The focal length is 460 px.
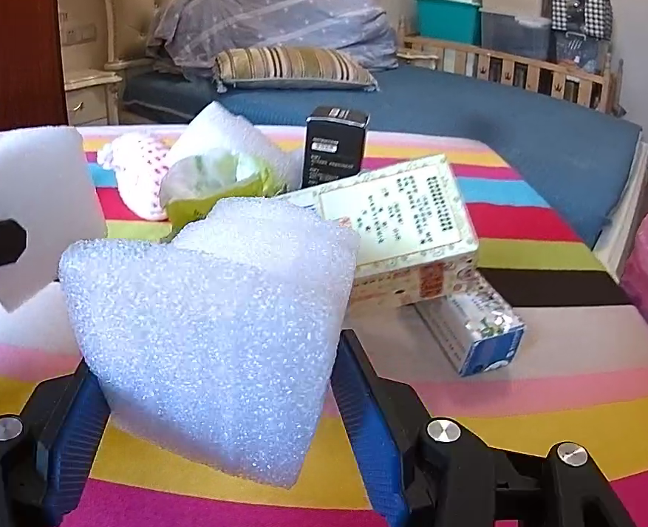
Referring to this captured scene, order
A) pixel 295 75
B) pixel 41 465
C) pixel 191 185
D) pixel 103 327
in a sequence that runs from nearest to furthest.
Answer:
pixel 41 465 → pixel 103 327 → pixel 191 185 → pixel 295 75

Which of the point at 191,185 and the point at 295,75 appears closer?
the point at 191,185

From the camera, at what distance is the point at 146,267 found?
0.08 metres

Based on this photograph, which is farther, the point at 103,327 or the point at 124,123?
the point at 124,123

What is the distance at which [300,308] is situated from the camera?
0.282ft

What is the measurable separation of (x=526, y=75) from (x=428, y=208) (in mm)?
3391

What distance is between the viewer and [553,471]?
0.07 m

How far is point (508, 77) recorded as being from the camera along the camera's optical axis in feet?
9.98

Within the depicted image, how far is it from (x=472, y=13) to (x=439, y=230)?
141.79 inches

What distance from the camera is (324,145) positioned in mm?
299

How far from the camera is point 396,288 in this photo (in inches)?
8.24

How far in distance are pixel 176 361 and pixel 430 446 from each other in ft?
0.17

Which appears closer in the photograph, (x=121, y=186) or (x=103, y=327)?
(x=103, y=327)

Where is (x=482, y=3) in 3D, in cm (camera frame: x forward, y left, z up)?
(297.8, -134.0, 193.4)

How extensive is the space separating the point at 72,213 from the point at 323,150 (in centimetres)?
17.4

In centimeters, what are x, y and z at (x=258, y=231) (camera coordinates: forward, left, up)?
(12.9, 1.8, 0.9)

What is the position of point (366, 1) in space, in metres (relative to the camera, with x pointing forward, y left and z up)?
(2.128, -0.287, 1.357)

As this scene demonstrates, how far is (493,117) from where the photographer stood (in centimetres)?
138.1

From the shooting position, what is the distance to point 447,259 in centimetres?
19.4

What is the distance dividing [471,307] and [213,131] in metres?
0.19

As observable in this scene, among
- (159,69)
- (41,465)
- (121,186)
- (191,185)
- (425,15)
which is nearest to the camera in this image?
(41,465)

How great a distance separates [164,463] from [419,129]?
3.657 feet

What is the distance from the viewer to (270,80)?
4.746 feet
